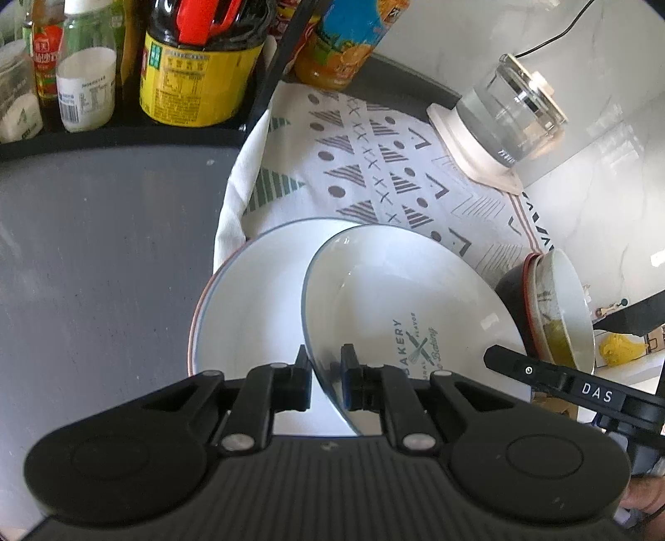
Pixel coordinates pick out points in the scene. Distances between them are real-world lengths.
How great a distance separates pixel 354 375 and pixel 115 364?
0.538ft

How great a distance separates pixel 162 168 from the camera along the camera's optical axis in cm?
23.1

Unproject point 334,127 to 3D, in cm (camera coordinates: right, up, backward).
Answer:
(0.9, 18.3, -34.7)

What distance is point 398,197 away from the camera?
1.151ft

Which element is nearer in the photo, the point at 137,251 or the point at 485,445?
the point at 485,445

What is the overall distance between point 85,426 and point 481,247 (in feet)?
1.49

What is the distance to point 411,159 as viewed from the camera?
1.300 feet

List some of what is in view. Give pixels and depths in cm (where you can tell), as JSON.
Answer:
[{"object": "glass kettle", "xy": [511, 121]}, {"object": "printed plate", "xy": [399, 300], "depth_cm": 21.3}]

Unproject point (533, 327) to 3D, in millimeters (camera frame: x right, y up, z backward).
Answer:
(200, -48, -251)

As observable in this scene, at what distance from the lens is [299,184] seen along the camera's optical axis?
285mm

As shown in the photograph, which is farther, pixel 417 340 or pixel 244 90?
pixel 244 90

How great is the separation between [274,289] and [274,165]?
0.451ft

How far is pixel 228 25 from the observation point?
0.16m

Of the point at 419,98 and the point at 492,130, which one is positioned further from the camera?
the point at 419,98

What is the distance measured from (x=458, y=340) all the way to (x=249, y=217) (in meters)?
0.19

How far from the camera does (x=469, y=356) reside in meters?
0.20

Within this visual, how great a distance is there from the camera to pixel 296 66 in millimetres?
348

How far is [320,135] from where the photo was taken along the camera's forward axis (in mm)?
328
